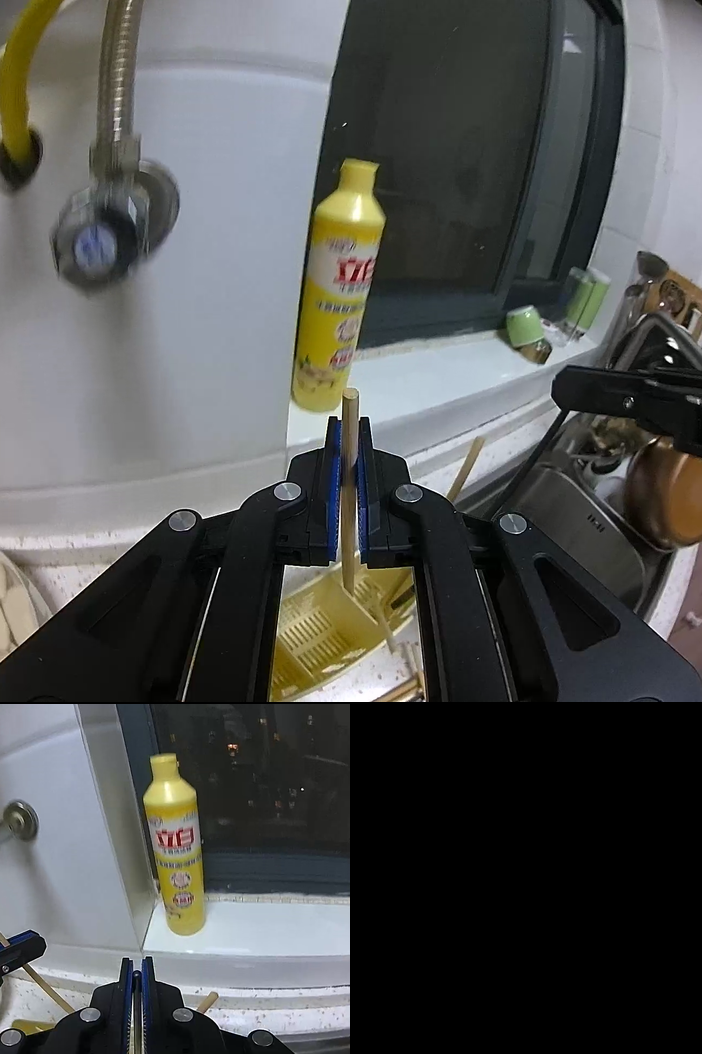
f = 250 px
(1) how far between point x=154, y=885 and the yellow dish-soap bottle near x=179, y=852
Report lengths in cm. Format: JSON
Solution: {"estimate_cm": 14.9}
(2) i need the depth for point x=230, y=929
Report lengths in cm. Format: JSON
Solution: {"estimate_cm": 37.1}
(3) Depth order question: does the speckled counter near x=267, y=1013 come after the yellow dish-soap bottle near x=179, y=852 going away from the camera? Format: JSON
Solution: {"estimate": true}
